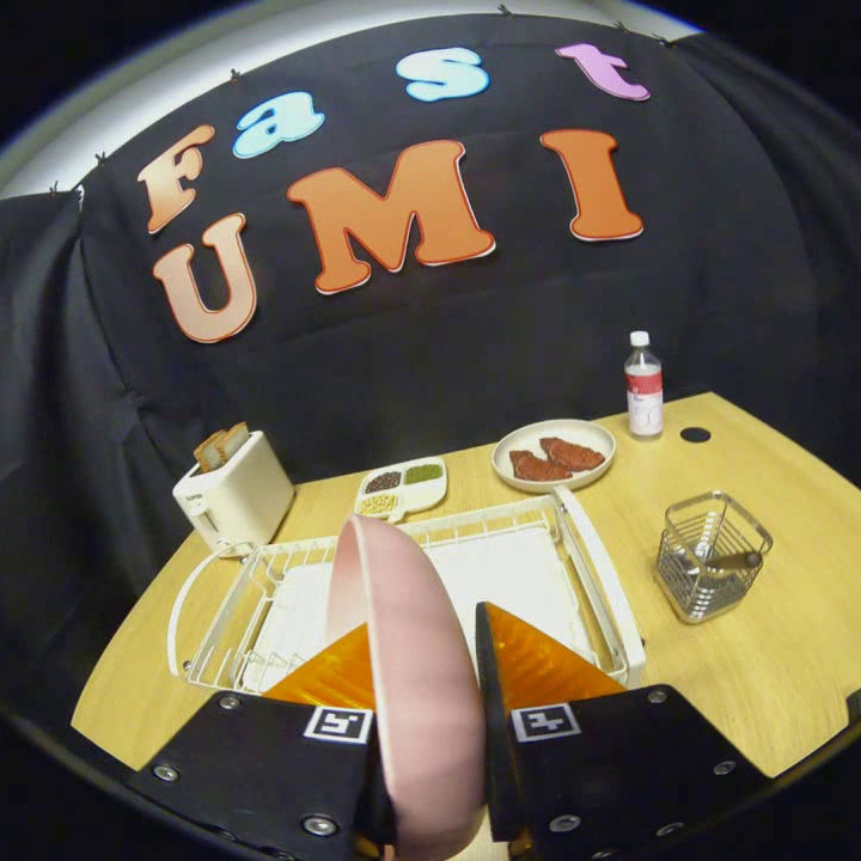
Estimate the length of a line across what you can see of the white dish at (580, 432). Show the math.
Actual span ≈ 20.0 cm
Opposite edges: (492, 462), (615, 448)
Span in pixels = √((615 - 492)² + (462 - 448)²) = 124 px
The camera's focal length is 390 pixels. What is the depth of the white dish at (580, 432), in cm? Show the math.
Depth = focal length · actual span / span in pixels = 390 · 20.0 / 124 = 62.9 cm
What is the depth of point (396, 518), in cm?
54.8
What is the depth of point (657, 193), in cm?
51.0
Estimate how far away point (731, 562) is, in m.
0.229
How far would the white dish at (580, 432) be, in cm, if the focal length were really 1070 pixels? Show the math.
Depth = focal length · actual span / span in pixels = 1070 · 20.0 / 124 = 172.6 cm
